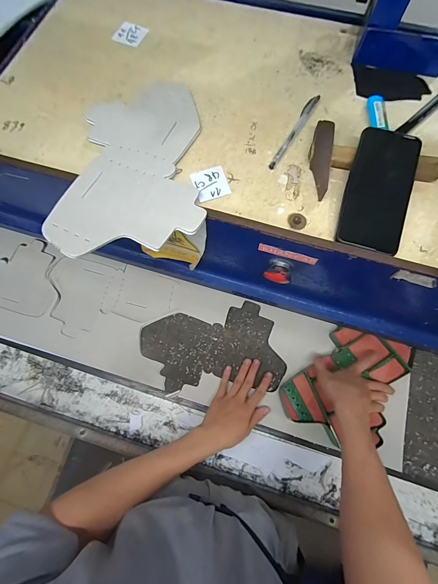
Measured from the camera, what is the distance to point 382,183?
0.354m

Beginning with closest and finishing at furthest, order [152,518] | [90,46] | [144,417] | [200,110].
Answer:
1. [152,518]
2. [200,110]
3. [90,46]
4. [144,417]

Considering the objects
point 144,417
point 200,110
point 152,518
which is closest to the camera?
point 152,518

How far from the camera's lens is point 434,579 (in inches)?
47.60

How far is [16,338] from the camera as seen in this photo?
62.7cm

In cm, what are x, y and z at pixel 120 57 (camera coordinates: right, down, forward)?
(-16.1, -38.3, 46.5)

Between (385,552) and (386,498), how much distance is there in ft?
0.189

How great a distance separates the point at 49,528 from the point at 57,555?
0.113 feet

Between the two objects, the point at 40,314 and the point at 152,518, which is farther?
the point at 40,314

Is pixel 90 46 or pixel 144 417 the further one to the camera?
pixel 144 417

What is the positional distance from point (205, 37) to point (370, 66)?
0.895ft

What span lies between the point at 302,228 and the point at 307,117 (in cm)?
18.4

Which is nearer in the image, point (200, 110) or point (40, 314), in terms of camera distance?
point (200, 110)

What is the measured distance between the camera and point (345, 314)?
0.529 metres

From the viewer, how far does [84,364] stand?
2.025 feet

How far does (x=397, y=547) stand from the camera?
0.286 metres

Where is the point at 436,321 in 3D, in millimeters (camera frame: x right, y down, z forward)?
(357, 49, 469)

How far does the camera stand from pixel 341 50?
0.463 m

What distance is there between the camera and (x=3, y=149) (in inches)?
16.03

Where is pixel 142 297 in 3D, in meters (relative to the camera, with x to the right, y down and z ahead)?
(-0.175, 0.013, 0.649)

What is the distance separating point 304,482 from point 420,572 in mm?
305

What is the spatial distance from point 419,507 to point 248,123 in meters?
0.753

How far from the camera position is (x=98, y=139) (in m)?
0.400
